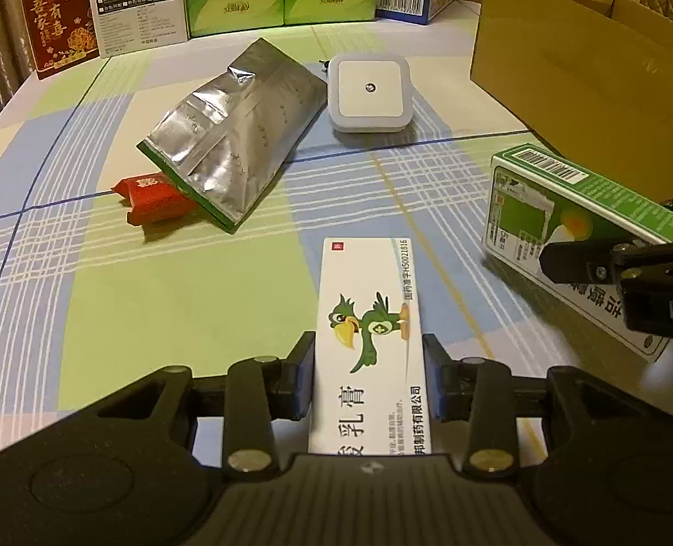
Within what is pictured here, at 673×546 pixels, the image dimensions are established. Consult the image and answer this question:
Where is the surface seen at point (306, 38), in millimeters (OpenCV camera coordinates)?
(-43, -296, 465)

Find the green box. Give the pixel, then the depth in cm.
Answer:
(545, 205), 16.8 cm

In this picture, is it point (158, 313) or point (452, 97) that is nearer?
point (158, 313)

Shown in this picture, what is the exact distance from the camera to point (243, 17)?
472 mm

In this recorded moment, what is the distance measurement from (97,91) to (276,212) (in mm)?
318

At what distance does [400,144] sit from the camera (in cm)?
31.2

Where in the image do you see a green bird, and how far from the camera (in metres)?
[370,333], 0.145 metres

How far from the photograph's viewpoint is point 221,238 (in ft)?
0.804

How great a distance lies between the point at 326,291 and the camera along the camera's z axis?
0.157 m

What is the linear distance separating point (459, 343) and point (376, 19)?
520 millimetres

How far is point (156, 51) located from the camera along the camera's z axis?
45.2cm

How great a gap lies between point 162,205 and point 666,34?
1.731 feet

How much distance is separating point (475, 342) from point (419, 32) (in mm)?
473

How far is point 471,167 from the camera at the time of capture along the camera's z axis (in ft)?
0.966

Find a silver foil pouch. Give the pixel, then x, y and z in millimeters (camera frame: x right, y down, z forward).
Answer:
(235, 139), at (-67, -85, 253)

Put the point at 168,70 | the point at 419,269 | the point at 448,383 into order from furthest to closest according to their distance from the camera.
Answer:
the point at 168,70
the point at 419,269
the point at 448,383

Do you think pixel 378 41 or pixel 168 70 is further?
pixel 378 41

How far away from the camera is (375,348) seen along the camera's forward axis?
141 mm

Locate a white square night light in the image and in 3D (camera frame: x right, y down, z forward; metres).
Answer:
[370,94], at (0.024, -0.135, 0.293)

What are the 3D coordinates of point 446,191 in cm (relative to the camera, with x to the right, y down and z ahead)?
(7.5, -5.6, 27.5)

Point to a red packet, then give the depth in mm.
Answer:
(149, 199), 234 mm

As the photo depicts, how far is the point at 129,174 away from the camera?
0.288 metres
